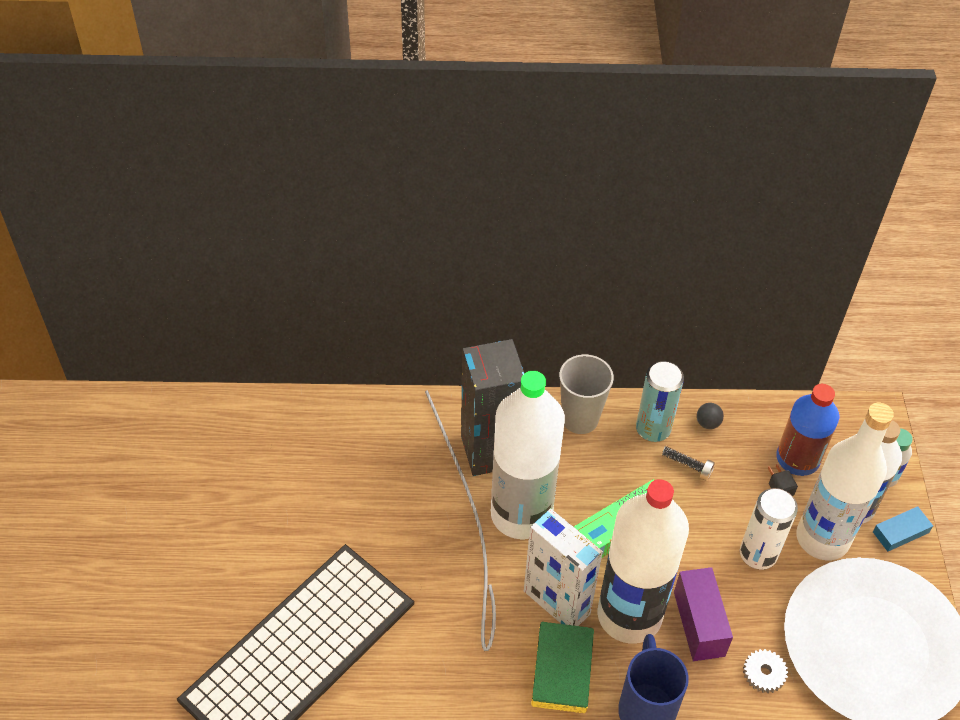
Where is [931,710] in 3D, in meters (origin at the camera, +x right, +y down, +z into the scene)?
(0.575, 0.446, 1.624)

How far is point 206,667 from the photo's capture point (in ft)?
5.432

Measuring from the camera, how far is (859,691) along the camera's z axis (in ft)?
5.407

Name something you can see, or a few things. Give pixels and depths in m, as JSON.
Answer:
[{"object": "can", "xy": [659, 401], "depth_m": 1.802}, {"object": "cup", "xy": [584, 382], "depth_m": 1.885}]

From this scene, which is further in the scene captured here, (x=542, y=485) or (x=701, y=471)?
(x=701, y=471)

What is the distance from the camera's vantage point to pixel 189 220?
6.872ft

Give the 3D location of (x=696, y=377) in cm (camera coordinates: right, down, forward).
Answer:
(41.2, 3.3, 243.1)

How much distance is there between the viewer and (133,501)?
5.925 feet

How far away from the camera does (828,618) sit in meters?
1.712

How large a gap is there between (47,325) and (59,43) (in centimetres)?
55.3

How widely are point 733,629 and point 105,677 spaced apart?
82.5 cm

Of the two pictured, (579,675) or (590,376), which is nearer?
(579,675)

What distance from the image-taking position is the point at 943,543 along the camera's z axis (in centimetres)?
275.1

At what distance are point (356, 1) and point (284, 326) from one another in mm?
1855

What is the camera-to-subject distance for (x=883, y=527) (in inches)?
70.17

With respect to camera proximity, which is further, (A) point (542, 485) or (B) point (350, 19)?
(B) point (350, 19)

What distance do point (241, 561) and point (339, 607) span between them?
160mm

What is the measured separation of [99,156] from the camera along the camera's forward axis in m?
1.982
